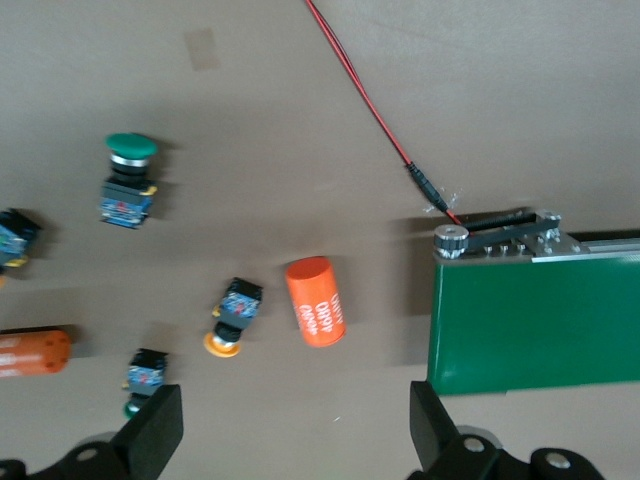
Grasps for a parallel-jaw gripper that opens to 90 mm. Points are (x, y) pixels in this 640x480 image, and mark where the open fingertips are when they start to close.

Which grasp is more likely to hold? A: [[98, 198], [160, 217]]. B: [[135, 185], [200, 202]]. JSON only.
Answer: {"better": "A", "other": "finger_hits_object"}

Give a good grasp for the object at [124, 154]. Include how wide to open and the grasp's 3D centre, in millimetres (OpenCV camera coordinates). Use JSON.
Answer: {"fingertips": [[100, 171], [167, 188]], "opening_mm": 60, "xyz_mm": [-172, -59, 350]}

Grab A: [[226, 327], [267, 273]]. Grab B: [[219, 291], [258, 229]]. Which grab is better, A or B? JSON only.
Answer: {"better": "A", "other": "finger_hits_object"}

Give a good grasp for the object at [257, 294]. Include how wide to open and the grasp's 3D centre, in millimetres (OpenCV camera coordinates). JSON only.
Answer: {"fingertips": [[215, 288], [265, 309]], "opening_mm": 56, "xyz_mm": [-87, 57, 407]}

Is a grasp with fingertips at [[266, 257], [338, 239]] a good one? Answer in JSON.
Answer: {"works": false, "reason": "misses"}

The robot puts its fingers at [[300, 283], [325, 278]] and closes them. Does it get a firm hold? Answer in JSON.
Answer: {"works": false, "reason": "too_narrow"}

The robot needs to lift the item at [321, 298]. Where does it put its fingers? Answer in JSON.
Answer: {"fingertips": [[286, 302], [348, 290]]}

